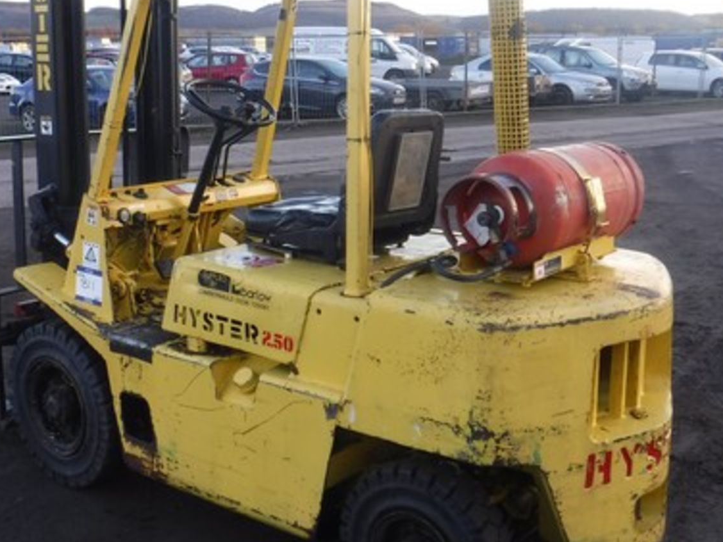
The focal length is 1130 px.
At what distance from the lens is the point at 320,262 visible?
455 centimetres

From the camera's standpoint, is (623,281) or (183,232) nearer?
(623,281)

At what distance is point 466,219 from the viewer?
4051 millimetres

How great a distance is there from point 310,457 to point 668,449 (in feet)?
4.42

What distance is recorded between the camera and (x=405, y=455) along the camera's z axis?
4.38 metres

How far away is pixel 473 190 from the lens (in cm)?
400

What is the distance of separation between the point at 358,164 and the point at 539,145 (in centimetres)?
1725

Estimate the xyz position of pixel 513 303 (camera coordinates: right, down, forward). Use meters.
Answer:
(0.52, 0.11, 3.93)

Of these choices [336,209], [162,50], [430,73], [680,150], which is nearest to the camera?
[336,209]

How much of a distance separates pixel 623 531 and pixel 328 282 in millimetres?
1395

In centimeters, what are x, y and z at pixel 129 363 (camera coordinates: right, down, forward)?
(-101, 40, 488)

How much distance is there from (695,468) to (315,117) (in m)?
19.9

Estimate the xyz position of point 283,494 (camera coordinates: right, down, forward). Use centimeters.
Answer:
(-30, 86, 439)

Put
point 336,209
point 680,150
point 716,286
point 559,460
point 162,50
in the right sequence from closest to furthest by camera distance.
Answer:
1. point 559,460
2. point 336,209
3. point 162,50
4. point 716,286
5. point 680,150

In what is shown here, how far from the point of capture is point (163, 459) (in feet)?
15.8

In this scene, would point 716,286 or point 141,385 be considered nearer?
point 141,385

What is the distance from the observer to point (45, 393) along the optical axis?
18.1 feet

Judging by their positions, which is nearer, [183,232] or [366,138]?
[366,138]

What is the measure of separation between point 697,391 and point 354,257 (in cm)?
373

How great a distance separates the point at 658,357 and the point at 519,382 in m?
0.86

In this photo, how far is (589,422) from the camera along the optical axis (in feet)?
13.0

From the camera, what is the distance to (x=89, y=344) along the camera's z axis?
17.1 ft

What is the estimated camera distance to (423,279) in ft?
13.8
